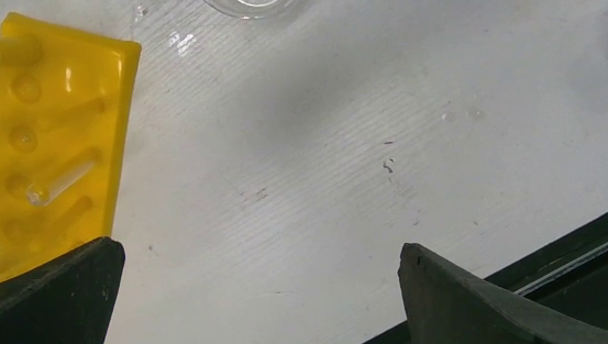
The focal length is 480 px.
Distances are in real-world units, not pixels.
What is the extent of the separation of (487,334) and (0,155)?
0.298 m

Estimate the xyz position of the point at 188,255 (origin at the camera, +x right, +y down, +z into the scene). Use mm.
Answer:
(-80, 58, 323)

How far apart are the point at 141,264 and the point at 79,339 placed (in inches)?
8.63

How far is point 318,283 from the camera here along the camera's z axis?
13.12 inches

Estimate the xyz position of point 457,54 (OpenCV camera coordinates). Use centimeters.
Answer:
(9.1, -6.9, 29.2)

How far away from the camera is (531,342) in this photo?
7.4cm

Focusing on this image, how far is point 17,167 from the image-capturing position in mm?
285

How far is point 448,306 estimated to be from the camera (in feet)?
0.351

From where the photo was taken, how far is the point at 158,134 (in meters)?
0.298

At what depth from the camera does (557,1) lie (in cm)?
28.5

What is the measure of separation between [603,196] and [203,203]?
263 millimetres

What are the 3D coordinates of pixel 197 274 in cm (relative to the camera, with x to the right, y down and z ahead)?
(-7.5, 7.2, 32.8)

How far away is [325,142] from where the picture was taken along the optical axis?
30.4cm

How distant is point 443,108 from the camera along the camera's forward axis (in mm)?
301

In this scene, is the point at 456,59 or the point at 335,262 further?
the point at 335,262

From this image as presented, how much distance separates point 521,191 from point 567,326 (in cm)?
25.4

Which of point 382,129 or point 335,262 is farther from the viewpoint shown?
point 335,262

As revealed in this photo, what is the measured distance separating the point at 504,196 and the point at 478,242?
35mm

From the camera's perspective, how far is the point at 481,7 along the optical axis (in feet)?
0.933

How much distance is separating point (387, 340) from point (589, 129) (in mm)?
196

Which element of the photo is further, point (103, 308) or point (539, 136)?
point (539, 136)
